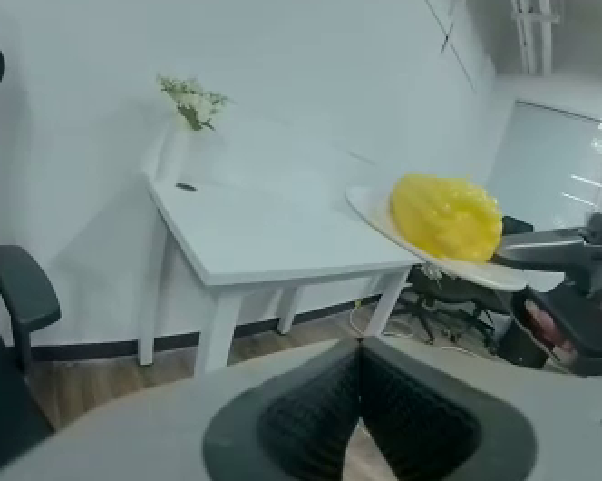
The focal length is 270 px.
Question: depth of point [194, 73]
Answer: Approximately 32.1 inches

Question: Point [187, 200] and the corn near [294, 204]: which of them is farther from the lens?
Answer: Can't see any corn

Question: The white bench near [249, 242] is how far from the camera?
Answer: Approximately 24.3 inches

